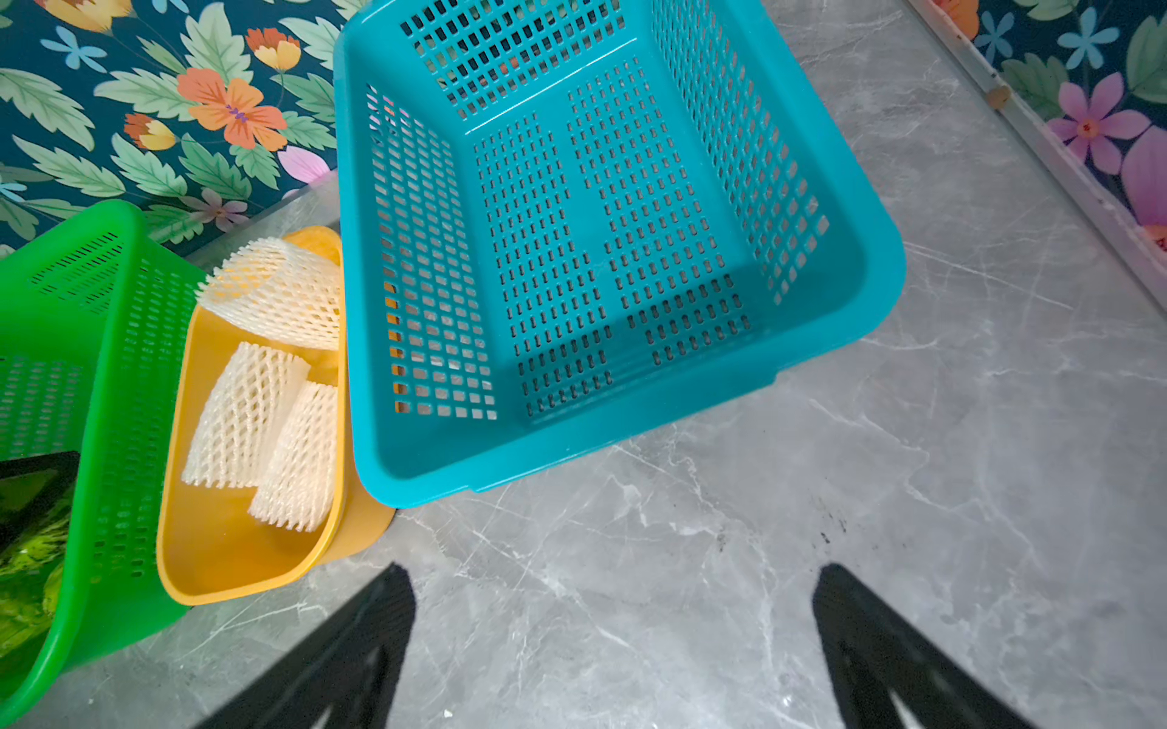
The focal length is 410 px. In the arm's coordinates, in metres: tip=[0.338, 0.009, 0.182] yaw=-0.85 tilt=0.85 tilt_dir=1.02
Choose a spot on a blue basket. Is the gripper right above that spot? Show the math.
Blue basket: pixel (614, 407)
Going straight down, the gripper lands at: (694, 538)
Offset right in the image: about -0.016 m
Offset up in the image: about 0.054 m
Image right, in the arm's axes = (cos(yaw), sin(yaw)) = (cos(-0.85), sin(-0.85)) = (0.660, -0.751)
Image up, in the arm's axes = (-sin(yaw), cos(yaw)) = (0.751, 0.660)
Move = offset right * image right + offset up * image up = -0.016 * (0.660, -0.751) + 0.054 * (0.751, 0.660) = (0.030, 0.048) m
Target = tip + move = (0.338, 0.009) + (0.030, 0.048) = (0.368, 0.057) m
Distance to move = sqrt(0.030^2 + 0.048^2) = 0.057 m
Lined up (within 0.02 m)? 0.057 >= 0.02, so no
